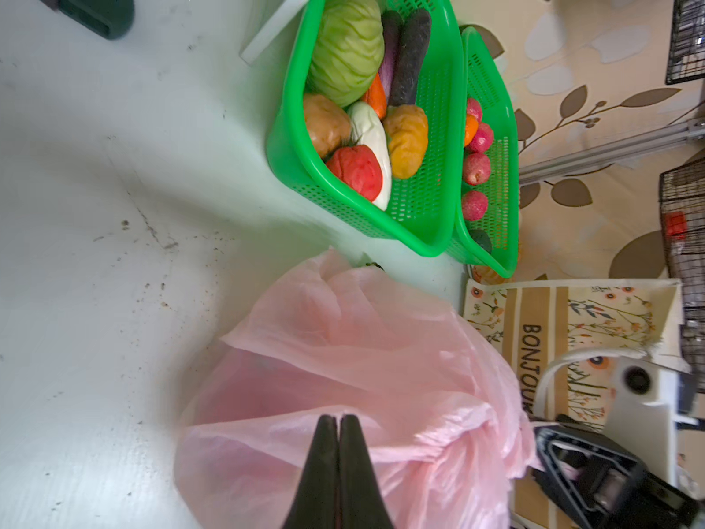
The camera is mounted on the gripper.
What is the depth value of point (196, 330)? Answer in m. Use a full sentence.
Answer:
The distance from the camera to point (196, 330) is 0.242 metres.
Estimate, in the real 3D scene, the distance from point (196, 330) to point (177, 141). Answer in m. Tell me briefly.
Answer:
Straight-line distance, point (196, 330) to point (177, 141): 0.150 metres.
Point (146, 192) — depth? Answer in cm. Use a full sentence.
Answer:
The camera sees point (146, 192) at a depth of 22.3 centimetres.
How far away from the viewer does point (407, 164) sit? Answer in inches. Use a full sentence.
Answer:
Point (407, 164) appears at a camera distance of 15.5 inches.
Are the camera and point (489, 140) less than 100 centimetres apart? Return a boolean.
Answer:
True
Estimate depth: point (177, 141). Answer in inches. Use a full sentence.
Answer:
Point (177, 141) sits 9.5 inches from the camera.
